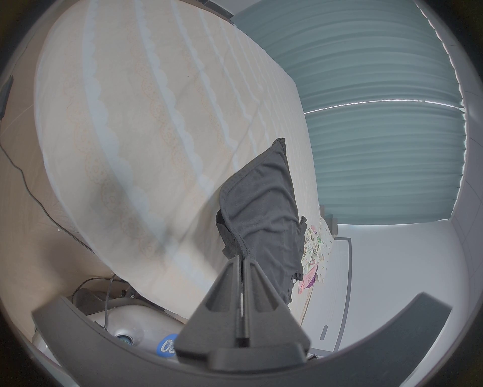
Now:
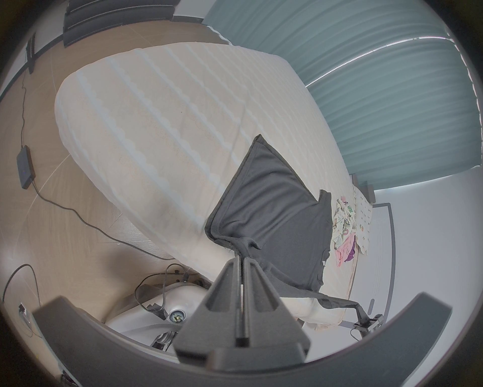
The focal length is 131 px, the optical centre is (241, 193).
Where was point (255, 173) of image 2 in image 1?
[254, 188]
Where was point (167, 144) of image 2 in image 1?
[151, 108]
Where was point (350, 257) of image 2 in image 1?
[310, 285]
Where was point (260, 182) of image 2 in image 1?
[257, 201]
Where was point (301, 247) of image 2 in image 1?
[276, 278]
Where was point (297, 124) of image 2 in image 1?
[294, 146]
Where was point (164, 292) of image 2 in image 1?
[107, 308]
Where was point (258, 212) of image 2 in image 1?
[248, 239]
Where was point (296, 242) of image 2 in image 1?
[274, 272]
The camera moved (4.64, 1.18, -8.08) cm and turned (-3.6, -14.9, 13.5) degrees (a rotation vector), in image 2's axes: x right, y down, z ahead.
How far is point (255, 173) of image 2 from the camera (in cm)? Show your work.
Match in image 1: (254, 188)
Lens distortion: small
Without the rotation = (254, 188) rotated by (3.6, 14.9, -13.5) degrees = (287, 172)
Disparity in x = 287 - 255 = 32 px
Pixels from centre = 287 - 241 = 46 px
Depth = (focal length * move right - pixels from centre * move ahead) / disparity = (131 * 4.64 - 46 * (-8.08)) / 32 = (607.84 - (-371.68)) / 32 = 979.52 / 32 = 30.6 cm
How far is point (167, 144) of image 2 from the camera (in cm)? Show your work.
Match in image 1: (151, 108)
Lens distortion: too large to triangulate
Depth by eye: about 20.1 cm
